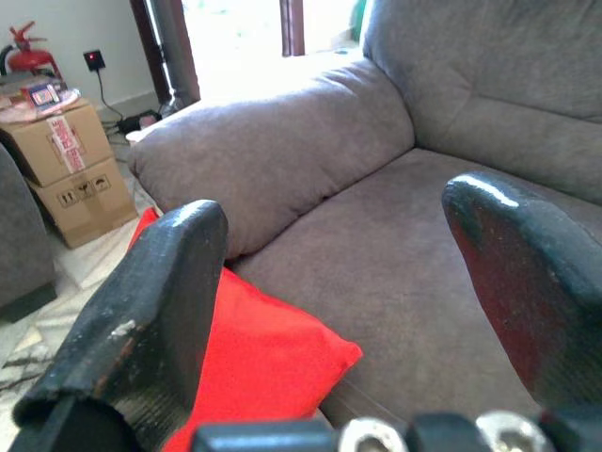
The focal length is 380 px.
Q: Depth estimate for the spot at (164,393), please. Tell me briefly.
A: It's roughly 7 cm from the lens.
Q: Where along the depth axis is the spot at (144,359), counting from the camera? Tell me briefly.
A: About 6 cm.
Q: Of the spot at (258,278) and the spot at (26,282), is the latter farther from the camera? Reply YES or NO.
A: YES
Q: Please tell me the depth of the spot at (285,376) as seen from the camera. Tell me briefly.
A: The depth is 42 cm.
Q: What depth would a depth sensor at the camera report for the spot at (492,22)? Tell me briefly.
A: About 69 cm.
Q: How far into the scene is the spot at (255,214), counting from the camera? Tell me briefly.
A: It's roughly 57 cm from the lens.
